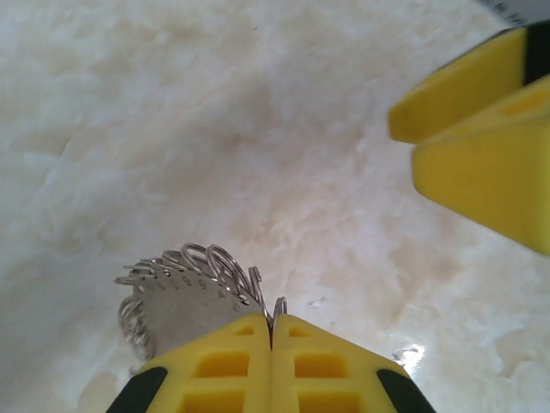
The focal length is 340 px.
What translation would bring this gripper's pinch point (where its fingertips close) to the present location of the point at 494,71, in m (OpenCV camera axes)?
(0.095, -0.093, 0.048)

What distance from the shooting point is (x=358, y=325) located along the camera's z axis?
0.839ft

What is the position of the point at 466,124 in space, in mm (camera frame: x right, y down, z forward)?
(53, -23, 90)

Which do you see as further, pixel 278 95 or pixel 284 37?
pixel 284 37

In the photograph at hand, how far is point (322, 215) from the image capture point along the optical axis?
0.934 ft

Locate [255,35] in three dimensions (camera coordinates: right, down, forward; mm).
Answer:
(-14, -179, 347)

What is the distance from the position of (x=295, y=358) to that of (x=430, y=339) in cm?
23.6

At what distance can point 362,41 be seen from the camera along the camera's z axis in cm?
37.0

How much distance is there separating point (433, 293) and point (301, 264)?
0.113 m

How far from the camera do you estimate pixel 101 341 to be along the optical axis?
0.224 metres

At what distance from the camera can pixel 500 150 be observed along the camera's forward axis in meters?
0.076

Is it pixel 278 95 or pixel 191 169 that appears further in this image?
pixel 278 95

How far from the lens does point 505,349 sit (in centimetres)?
26.8

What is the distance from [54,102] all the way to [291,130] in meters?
0.204

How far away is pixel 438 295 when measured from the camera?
0.276 metres

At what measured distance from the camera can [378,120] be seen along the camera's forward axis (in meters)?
0.333

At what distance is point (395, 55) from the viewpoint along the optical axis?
1.217 feet

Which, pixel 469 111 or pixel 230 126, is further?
pixel 230 126

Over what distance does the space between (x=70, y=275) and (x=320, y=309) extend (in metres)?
0.182

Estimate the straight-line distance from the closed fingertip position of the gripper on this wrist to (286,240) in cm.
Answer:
17.9

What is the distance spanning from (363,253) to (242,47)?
232 millimetres

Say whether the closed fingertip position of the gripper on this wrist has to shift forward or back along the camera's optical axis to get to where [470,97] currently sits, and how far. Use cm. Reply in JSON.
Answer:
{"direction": "forward", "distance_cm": 5.3}

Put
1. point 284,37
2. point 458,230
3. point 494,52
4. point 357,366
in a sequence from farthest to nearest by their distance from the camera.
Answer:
1. point 284,37
2. point 458,230
3. point 494,52
4. point 357,366

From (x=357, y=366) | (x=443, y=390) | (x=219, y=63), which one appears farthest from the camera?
(x=219, y=63)

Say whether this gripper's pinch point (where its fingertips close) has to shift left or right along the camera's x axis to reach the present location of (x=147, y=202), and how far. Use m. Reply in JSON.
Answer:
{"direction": "left", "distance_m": 0.096}

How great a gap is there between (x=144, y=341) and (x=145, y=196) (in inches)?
4.22

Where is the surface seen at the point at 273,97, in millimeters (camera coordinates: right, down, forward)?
(4, -106, 322)
